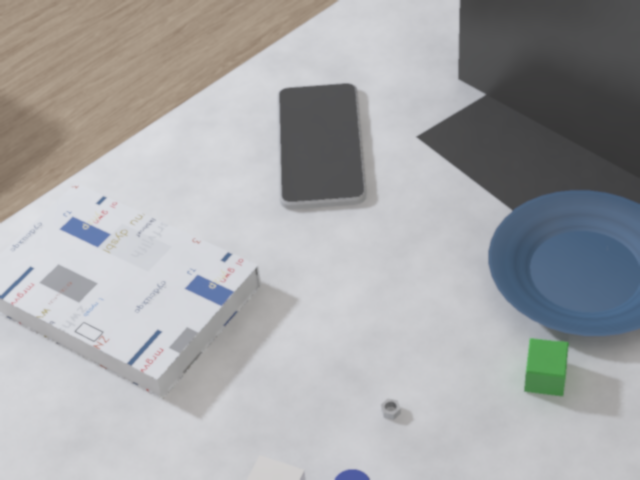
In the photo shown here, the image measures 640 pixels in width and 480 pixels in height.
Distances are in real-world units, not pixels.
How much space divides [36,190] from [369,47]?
1.322 m

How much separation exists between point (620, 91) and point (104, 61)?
5.848 ft

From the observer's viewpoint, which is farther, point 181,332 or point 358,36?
point 358,36

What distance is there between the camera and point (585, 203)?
100.7 centimetres

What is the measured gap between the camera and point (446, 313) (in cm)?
95.7

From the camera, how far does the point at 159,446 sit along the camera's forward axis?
35.07 inches

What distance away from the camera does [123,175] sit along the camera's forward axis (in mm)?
1086

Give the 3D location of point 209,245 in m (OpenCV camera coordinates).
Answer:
(-0.087, 0.004, 0.988)

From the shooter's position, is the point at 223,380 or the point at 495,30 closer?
the point at 223,380

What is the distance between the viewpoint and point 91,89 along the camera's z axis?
8.407 ft

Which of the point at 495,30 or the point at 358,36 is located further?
the point at 358,36

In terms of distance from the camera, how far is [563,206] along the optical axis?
1.007 metres

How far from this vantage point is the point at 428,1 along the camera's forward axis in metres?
1.228

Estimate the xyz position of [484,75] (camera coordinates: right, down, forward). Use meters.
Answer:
(0.146, -0.146, 1.113)

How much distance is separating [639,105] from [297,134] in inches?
11.49

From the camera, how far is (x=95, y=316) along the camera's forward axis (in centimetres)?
94.5

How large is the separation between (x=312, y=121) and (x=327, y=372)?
10.67 inches

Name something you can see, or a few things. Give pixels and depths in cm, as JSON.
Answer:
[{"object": "phone", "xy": [320, 146], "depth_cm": 108.3}, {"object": "plate", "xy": [571, 262], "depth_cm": 97.8}]
